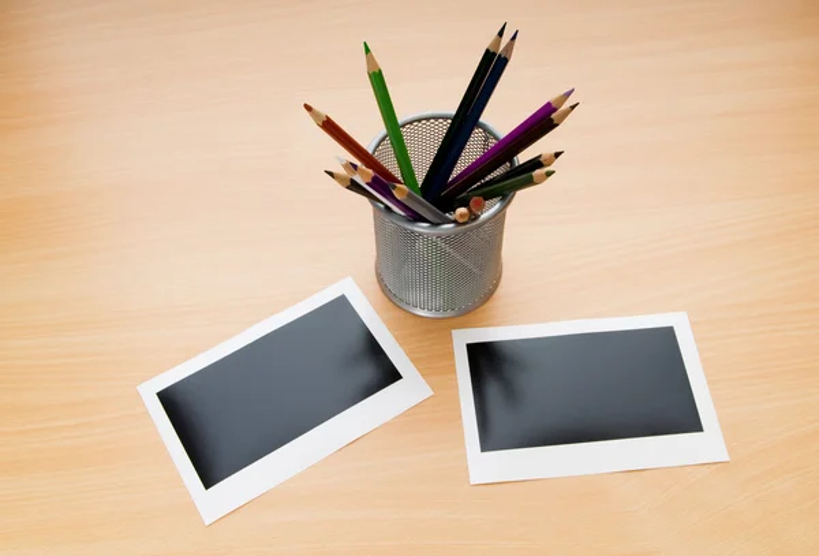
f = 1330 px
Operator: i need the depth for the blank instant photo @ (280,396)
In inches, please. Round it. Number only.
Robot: 31
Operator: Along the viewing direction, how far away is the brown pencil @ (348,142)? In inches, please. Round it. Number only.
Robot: 29
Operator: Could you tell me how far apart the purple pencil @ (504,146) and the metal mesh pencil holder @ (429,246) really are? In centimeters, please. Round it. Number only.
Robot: 7
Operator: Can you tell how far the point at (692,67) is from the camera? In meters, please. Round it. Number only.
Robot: 0.94
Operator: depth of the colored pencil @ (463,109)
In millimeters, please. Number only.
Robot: 752
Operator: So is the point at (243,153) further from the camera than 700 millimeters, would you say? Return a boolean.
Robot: true
